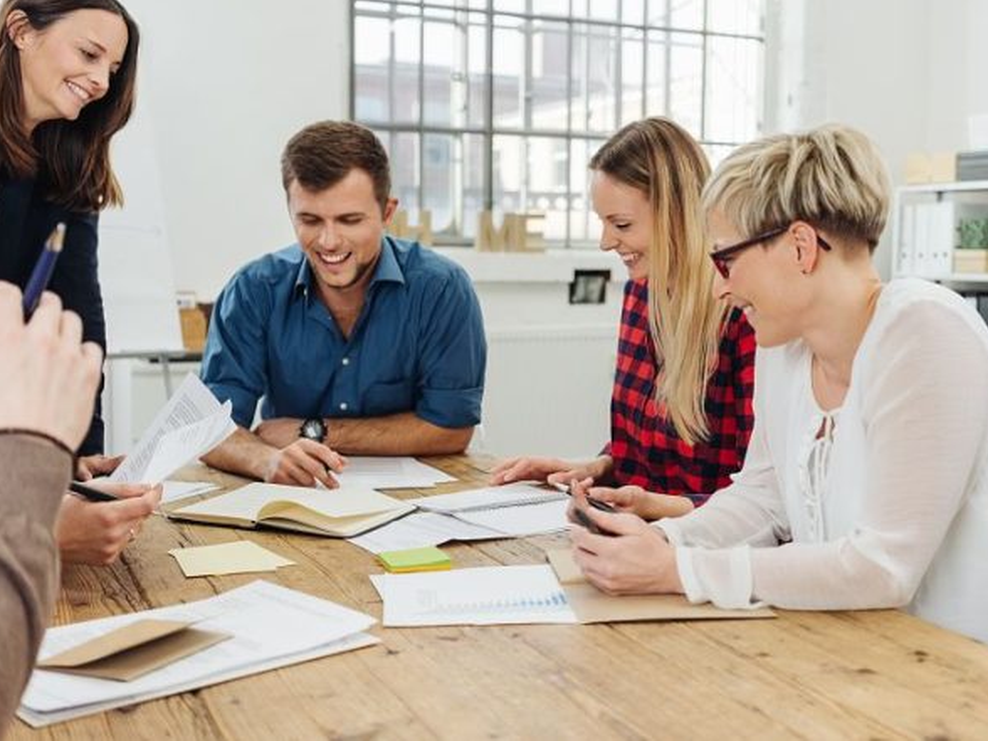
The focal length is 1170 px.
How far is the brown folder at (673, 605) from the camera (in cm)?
135.2
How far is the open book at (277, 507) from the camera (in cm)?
184.7
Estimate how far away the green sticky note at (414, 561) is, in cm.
158.0
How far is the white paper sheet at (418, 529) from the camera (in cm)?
174.2
